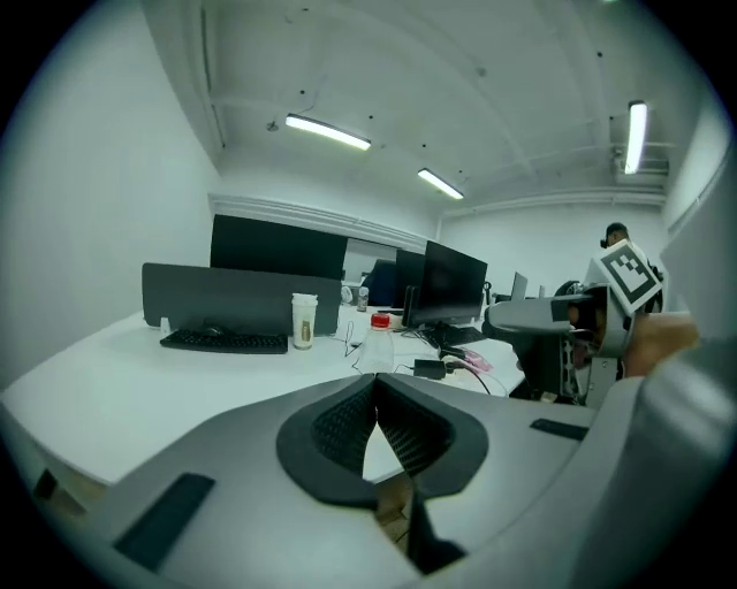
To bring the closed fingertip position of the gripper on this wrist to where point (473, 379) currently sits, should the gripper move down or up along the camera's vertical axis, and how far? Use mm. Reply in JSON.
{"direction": "down", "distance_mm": 230}

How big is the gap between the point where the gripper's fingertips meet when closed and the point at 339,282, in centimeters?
62.1

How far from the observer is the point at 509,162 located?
7.065ft

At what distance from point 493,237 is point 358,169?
3125 millimetres

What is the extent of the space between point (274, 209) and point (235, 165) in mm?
1164

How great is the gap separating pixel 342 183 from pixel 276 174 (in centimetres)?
124.3

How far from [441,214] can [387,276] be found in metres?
3.661

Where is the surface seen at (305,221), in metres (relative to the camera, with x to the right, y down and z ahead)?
(-1.175, -1.275, 2.908)

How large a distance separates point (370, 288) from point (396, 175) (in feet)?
10.117

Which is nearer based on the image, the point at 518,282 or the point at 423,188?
the point at 518,282

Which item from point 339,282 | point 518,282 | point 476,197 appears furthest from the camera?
point 476,197

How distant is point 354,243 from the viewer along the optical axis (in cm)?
366.2

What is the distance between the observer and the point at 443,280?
79.0 cm

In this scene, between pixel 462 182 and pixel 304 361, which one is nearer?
pixel 304 361

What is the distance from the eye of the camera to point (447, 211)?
13.259 ft

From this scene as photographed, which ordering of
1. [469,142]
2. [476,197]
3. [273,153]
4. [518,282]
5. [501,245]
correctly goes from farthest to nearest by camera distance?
[476,197]
[501,245]
[273,153]
[469,142]
[518,282]

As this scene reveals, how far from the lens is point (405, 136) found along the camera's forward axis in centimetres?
224.6

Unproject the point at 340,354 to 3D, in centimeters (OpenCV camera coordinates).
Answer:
(-10.8, 22.5, 59.1)

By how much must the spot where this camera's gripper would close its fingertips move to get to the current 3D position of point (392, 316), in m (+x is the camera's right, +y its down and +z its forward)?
(0.114, 0.091, 0.875)

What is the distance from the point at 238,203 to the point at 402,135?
9.507ft

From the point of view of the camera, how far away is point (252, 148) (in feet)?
7.259

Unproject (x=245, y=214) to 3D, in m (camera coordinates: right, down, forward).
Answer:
(-2.110, -1.309, 2.425)

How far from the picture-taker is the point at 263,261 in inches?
26.14

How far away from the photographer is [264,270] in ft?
2.216

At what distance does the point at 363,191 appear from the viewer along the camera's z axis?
328.3 cm

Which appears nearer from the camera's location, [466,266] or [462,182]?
[466,266]

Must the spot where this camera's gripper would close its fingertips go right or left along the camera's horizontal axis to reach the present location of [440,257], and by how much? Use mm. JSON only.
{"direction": "right", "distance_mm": 306}
